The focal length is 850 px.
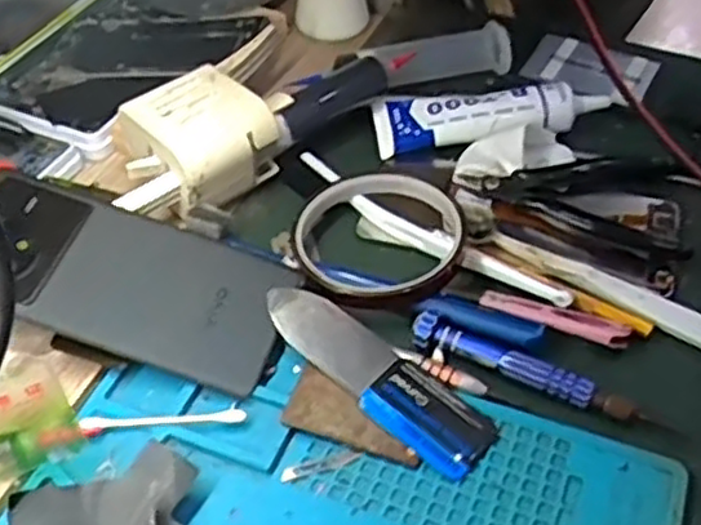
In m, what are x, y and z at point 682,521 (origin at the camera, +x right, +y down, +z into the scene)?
(0.131, 0.102, 0.337)

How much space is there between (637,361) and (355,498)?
0.144 metres

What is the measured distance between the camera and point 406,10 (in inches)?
23.66

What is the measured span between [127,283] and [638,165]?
294mm

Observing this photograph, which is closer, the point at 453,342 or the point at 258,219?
the point at 453,342

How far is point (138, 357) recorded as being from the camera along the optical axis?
0.383 meters

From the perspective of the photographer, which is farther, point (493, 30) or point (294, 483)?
point (493, 30)

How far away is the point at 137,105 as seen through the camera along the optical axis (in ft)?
1.470

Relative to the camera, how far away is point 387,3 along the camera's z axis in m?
0.602

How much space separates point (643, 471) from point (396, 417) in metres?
0.104

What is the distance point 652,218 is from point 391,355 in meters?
0.172

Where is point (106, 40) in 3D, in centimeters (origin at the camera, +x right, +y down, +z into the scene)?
(-16.3, -14.9, 57.2)

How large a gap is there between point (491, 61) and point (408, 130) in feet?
0.333

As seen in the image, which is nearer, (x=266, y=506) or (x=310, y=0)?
(x=266, y=506)

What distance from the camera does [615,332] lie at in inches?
15.41

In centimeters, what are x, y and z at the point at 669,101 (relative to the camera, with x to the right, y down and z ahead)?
(21.7, -11.0, 58.5)

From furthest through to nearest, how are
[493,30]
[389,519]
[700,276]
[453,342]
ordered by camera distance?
[493,30]
[700,276]
[453,342]
[389,519]

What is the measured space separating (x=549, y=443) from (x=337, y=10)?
1.111ft

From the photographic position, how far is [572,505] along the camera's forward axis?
34.4cm

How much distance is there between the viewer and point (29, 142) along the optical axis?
503 mm

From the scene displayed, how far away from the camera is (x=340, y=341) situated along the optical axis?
38.8 centimetres

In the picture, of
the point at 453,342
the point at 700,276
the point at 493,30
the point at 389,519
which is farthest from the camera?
the point at 493,30

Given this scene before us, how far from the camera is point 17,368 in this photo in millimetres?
398
